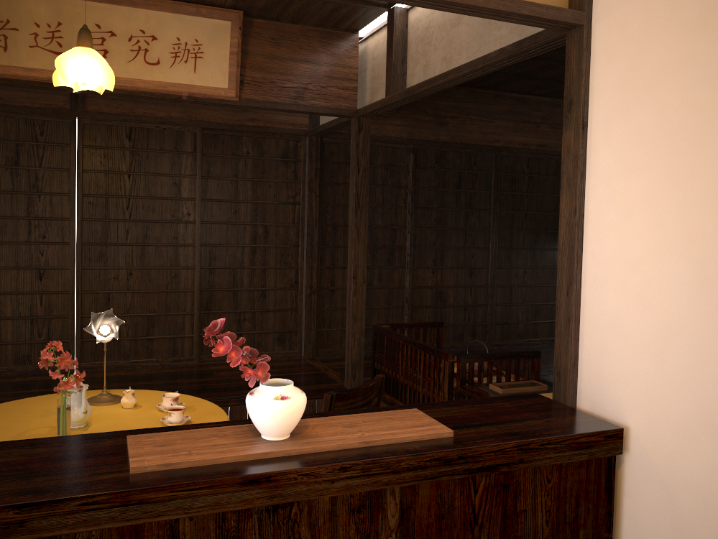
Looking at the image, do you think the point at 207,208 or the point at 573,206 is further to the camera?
the point at 207,208

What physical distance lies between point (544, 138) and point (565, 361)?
180 inches

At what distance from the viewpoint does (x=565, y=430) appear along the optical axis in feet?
7.23

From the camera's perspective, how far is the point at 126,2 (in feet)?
12.7

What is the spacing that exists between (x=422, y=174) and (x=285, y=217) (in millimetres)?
1411

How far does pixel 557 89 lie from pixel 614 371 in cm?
458

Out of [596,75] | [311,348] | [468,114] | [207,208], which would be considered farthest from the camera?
[468,114]

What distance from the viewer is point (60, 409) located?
107 inches

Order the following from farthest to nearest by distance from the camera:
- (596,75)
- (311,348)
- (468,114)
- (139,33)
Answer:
(468,114) → (311,348) → (139,33) → (596,75)

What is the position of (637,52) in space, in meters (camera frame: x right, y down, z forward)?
(0.97, -0.76, 2.21)

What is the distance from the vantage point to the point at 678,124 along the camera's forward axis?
205 centimetres

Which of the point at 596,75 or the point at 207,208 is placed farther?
the point at 207,208

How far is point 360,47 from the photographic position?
15.7 ft

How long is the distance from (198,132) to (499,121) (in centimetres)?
298

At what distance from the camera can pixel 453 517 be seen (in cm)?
203

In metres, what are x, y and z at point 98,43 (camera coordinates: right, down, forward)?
(-1.59, -1.38, 3.86)

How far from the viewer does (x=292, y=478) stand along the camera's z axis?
1.80m

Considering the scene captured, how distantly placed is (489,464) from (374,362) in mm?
2573

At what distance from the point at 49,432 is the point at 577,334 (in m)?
2.32

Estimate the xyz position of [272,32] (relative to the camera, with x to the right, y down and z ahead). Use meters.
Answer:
(-0.59, -1.62, 4.31)

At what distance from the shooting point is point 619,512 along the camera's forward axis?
2.32 m

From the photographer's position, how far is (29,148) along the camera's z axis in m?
4.86

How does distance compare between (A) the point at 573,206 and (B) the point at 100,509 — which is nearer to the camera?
(B) the point at 100,509
